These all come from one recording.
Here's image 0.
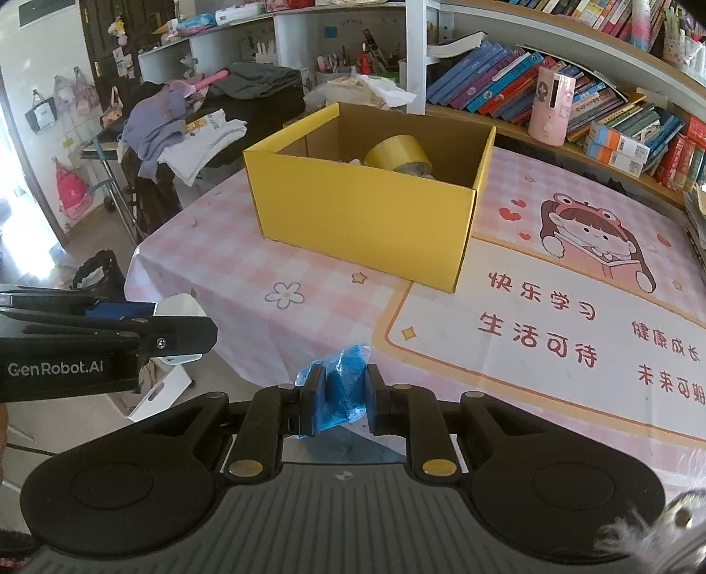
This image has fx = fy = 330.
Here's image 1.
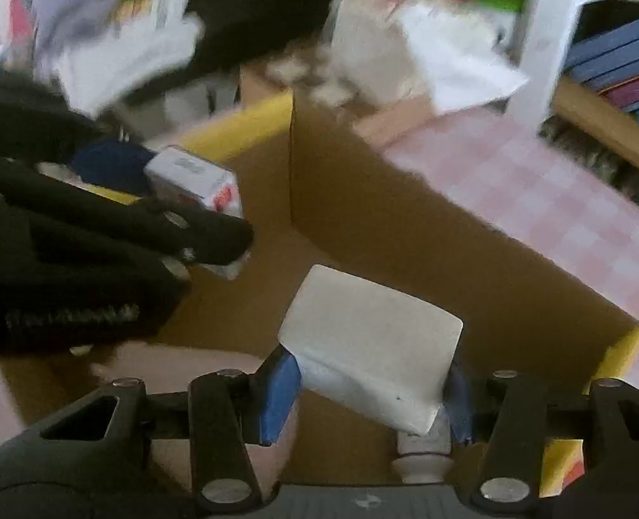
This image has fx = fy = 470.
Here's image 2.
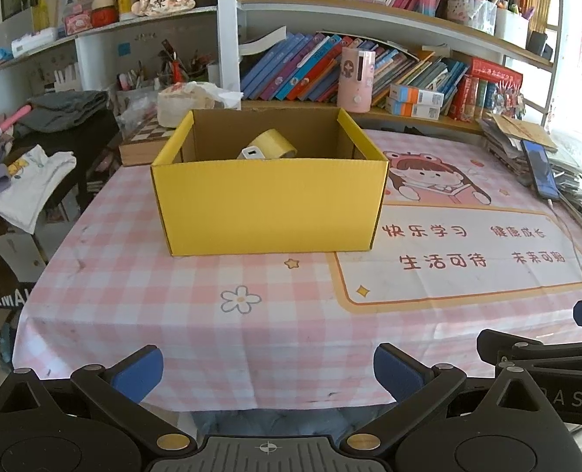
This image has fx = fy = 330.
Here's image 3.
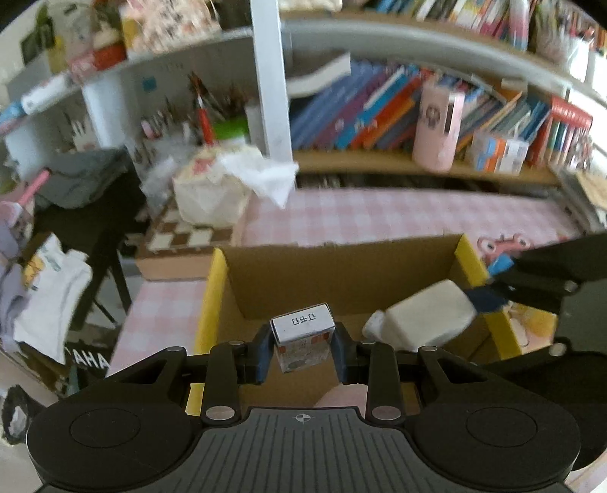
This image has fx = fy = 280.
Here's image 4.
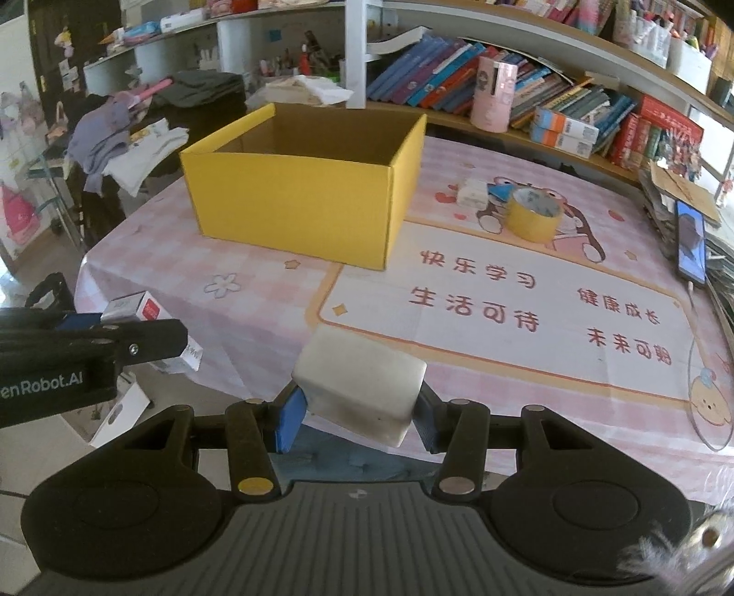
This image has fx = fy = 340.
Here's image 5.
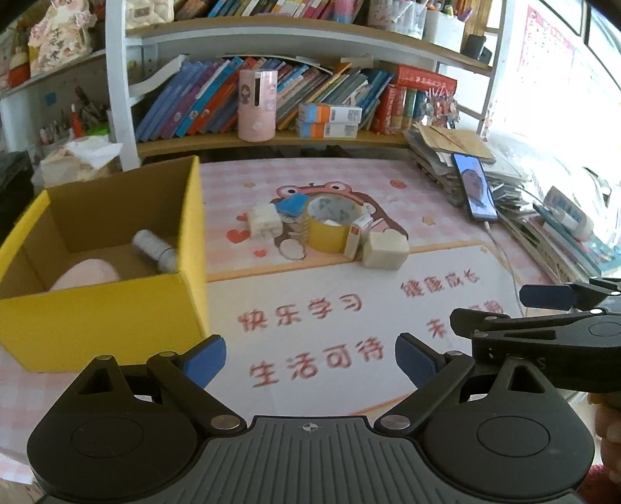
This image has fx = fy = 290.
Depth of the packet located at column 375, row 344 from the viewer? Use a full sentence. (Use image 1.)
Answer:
From where the picture was taken, the packet located at column 375, row 344 is about 4.9 inches away.
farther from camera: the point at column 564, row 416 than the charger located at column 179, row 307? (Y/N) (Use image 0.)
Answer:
Y
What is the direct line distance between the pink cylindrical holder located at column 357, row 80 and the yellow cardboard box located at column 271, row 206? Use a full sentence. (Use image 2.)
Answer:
Taking depth into account, the pink cylindrical holder located at column 357, row 80 and the yellow cardboard box located at column 271, row 206 are 21.2 inches apart.
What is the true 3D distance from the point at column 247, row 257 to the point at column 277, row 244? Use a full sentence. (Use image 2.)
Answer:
As the crow flies, the point at column 247, row 257 to the point at column 277, row 244 is 1.5 inches.
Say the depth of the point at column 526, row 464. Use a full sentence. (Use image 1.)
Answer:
The point at column 526, row 464 sits 2.4 inches from the camera.
